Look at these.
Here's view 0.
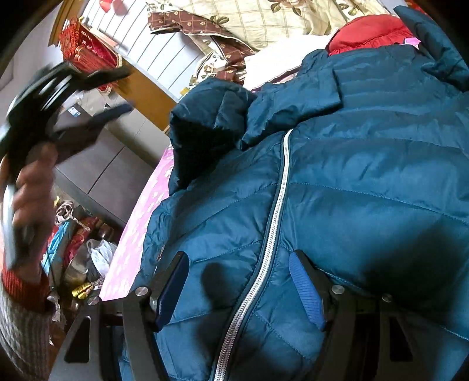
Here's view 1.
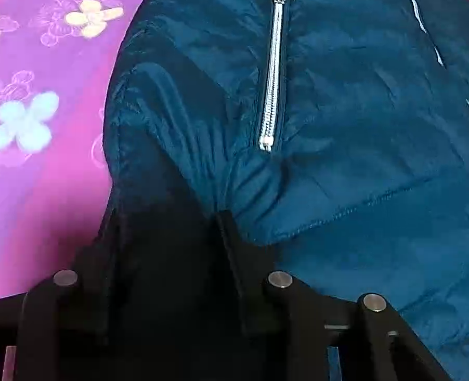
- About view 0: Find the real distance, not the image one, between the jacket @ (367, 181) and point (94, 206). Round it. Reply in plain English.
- The estimated distance from point (94, 206) to the jacket @ (367, 181) is 143 centimetres.
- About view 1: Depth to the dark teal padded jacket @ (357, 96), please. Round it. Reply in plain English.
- Measured from the camera, the dark teal padded jacket @ (357, 96) is 16 centimetres away.
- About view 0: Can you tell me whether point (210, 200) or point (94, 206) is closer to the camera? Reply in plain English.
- Looking at point (210, 200) and point (94, 206), what sits nearer the lens is point (210, 200).
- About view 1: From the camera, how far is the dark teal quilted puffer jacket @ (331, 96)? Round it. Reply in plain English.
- The estimated depth of the dark teal quilted puffer jacket @ (331, 96) from the camera is 15 centimetres.
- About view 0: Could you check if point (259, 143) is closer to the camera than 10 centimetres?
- no
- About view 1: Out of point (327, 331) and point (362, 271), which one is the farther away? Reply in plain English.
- Of point (327, 331) and point (362, 271), the one with the larger depth is point (362, 271).
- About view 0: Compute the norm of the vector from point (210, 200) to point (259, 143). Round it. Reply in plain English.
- A string stretched from point (210, 200) to point (259, 143) would measure 9 centimetres.
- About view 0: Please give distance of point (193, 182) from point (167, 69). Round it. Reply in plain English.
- A string stretched from point (193, 182) to point (167, 69) would measure 115 centimetres.
